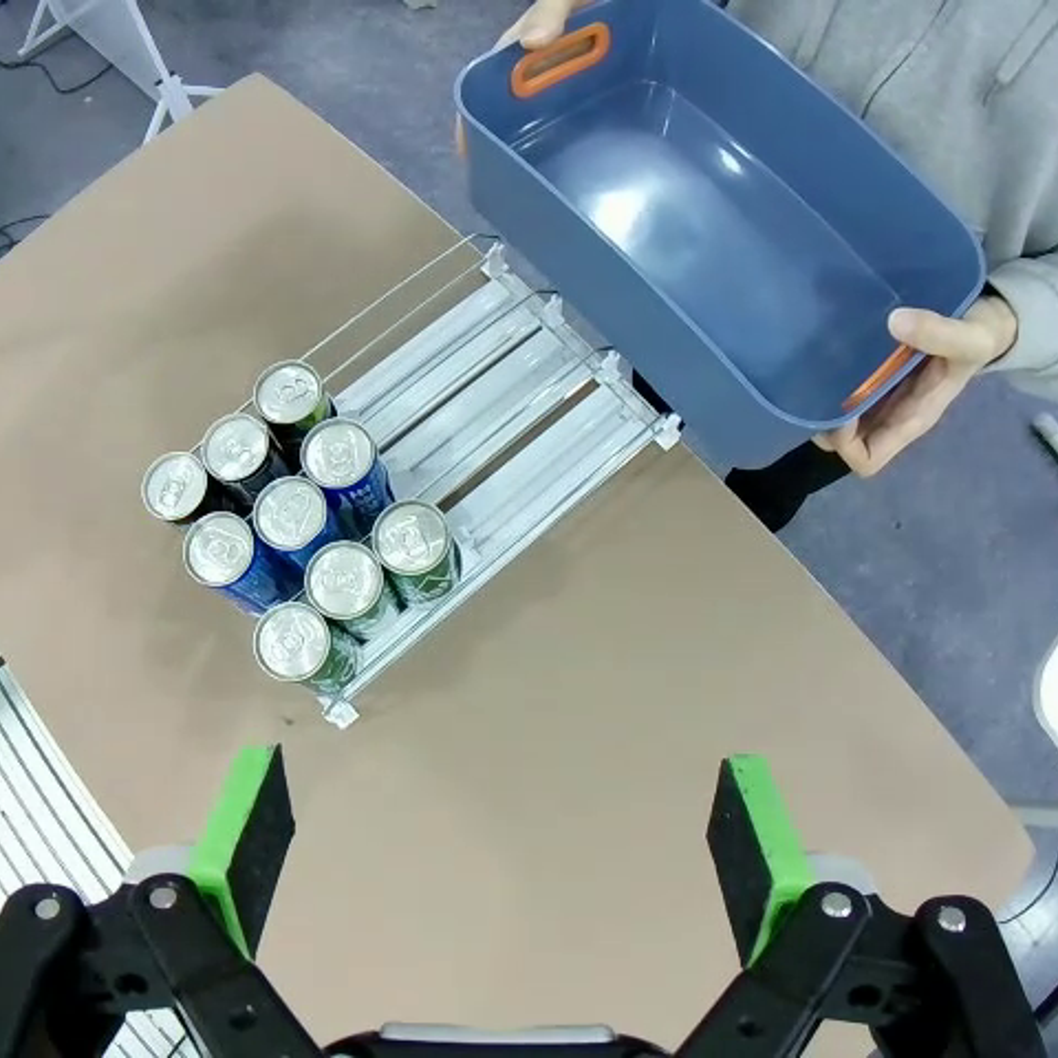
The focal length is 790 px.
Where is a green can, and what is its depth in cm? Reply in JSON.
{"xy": [413, 541], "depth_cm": 51.6}
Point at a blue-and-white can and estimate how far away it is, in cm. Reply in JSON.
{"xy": [344, 463], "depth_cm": 52.9}
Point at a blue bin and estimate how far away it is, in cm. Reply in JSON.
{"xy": [721, 219], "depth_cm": 48.2}
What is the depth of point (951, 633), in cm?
156.2
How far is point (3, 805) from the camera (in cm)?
73.1
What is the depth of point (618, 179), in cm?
49.4
